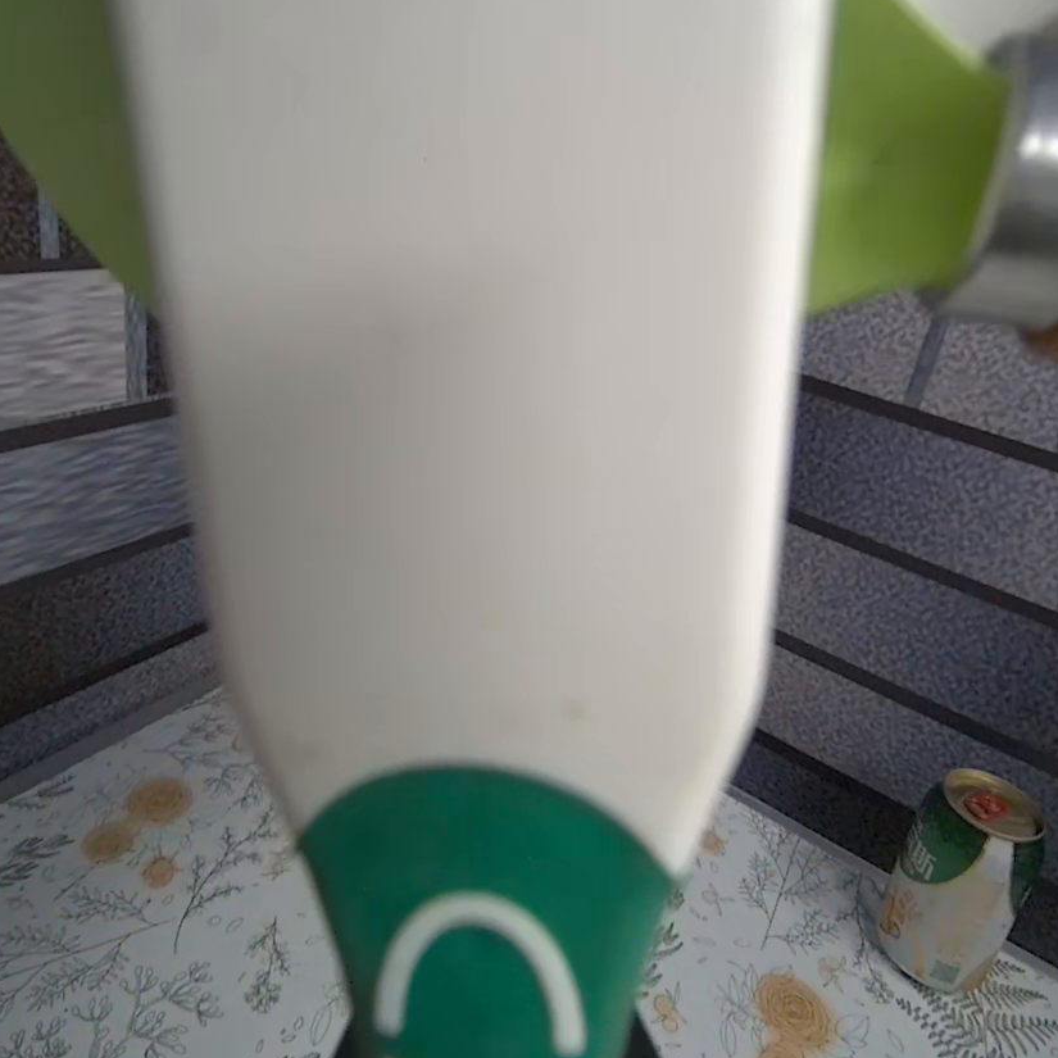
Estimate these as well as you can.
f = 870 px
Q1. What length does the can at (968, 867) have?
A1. roughly 12.3 cm

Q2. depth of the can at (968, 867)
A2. roughly 48.4 cm

